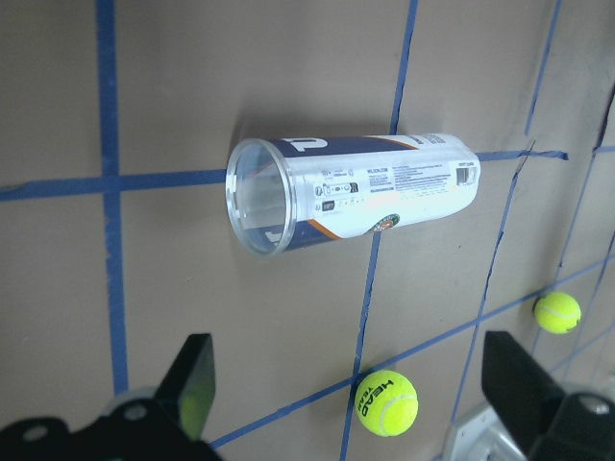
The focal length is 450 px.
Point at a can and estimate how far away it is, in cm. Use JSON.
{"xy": [300, 192], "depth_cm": 26.5}
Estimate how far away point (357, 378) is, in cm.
49.6
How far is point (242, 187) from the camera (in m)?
0.31
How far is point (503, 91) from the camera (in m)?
0.49
